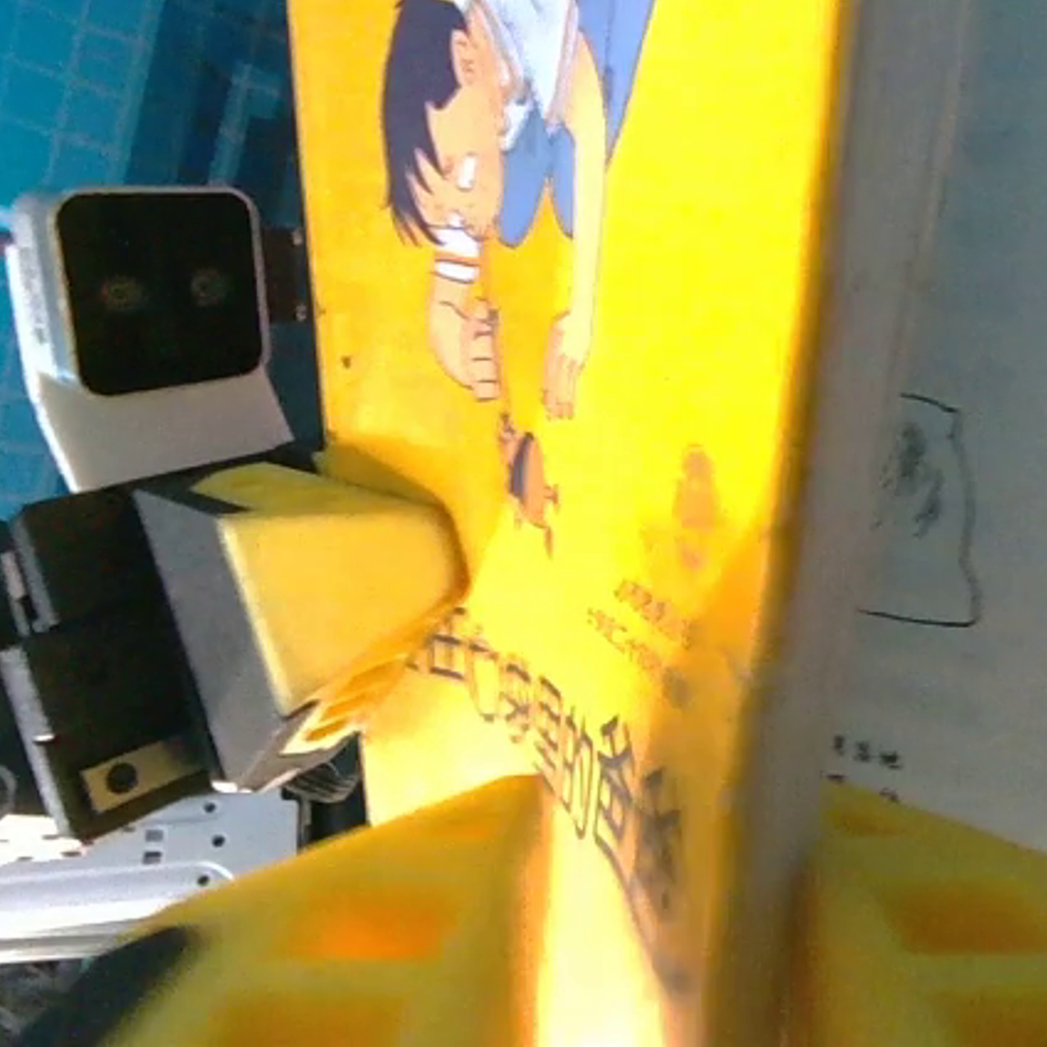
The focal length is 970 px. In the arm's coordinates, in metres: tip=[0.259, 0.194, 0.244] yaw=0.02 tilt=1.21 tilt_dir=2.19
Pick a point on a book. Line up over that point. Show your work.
Book: at (628, 109)
Going straight down, the gripper lands at: (660, 823)
Error right in the picture ≈ 0.025 m (measured in the arm's xy plane; from this camera angle, the point appears left of the landing spot)
Error up in the picture ≈ 0.059 m
Picture right, in the arm's axes = (cos(yaw), sin(yaw)) = (cos(0.02), sin(0.02)) = (1.000, 0.020)
Picture up, in the arm's axes = (-sin(yaw), cos(yaw)) = (-0.020, 1.000)
Move = error right × picture right + error up × picture up = 0.025 × (1.000, 0.020) + 0.059 × (-0.020, 1.000) = (0.024, 0.059) m
Goal = tip + move = (0.259, 0.194) + (0.024, 0.059) = (0.283, 0.253) m
Distance to move = √(0.024² + 0.059²) = 0.064 m
Lined up before the move (within 0.02 m)? 0.064 ≥ 0.02, so no
